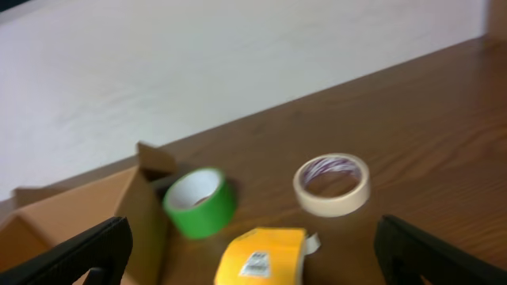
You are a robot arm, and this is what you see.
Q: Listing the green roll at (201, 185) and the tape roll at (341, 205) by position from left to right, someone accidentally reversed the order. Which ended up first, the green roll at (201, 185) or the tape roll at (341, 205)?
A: The tape roll
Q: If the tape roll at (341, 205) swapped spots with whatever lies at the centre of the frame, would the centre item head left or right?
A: Right
